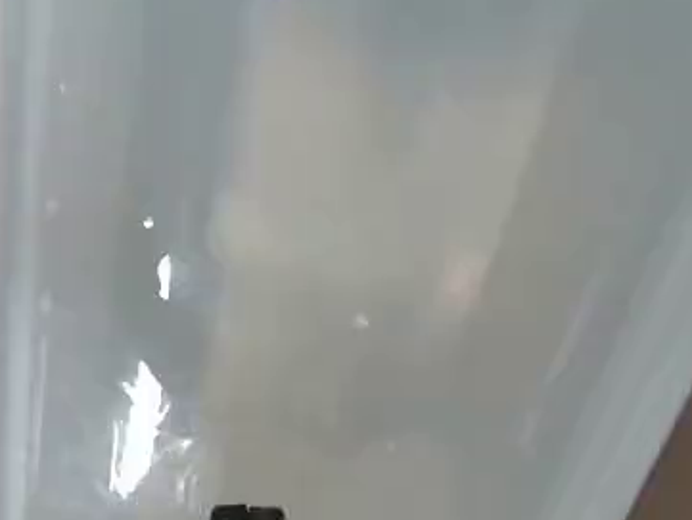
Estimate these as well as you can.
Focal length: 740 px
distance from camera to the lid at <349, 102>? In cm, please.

24.2

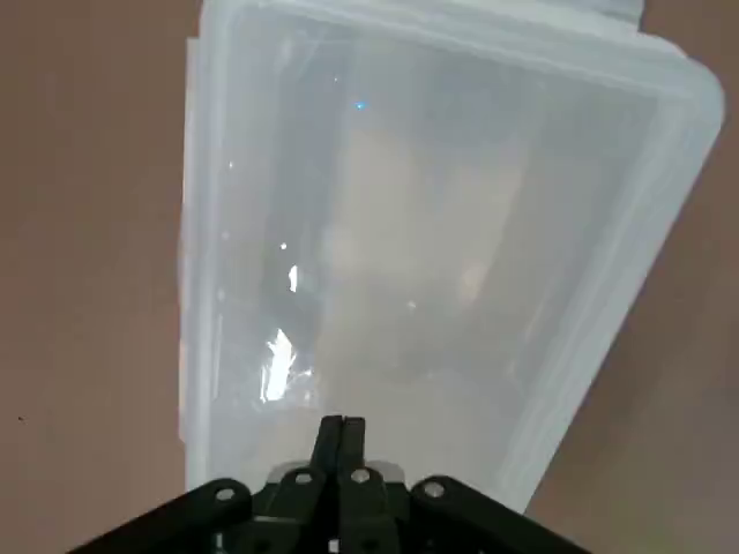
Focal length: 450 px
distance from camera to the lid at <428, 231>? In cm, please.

25.2

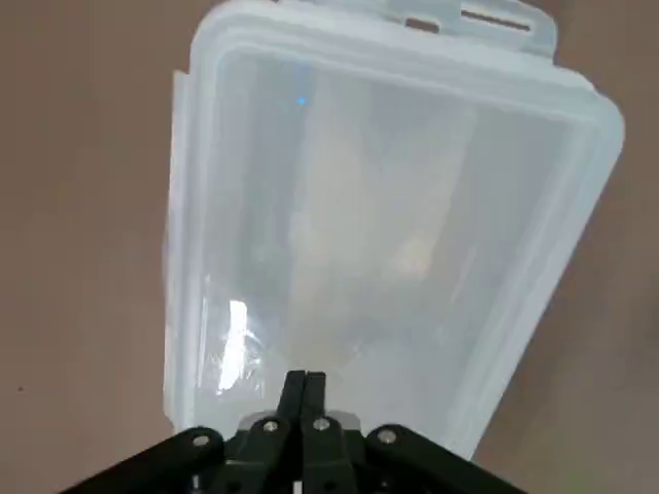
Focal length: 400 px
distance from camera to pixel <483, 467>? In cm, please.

37.5

